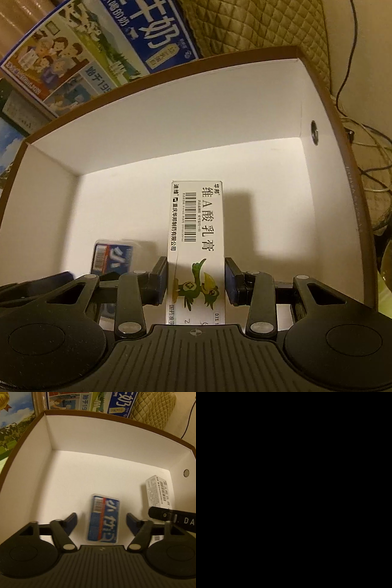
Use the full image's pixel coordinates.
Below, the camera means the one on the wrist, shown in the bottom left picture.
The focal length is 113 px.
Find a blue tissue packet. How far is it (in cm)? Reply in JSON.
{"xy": [103, 518], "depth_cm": 17.8}
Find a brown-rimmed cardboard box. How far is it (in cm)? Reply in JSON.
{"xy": [29, 476], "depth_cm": 16.6}
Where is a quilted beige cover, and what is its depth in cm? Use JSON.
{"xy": [152, 407], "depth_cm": 39.9}
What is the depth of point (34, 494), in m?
0.19
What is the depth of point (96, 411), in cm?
29.6
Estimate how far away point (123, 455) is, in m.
0.27
